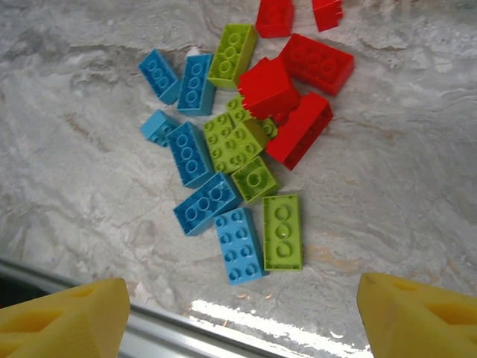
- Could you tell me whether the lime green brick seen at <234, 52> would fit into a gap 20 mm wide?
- no
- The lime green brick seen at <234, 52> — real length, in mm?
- ~68 mm
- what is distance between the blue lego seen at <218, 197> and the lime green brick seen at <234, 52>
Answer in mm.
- ~150 mm
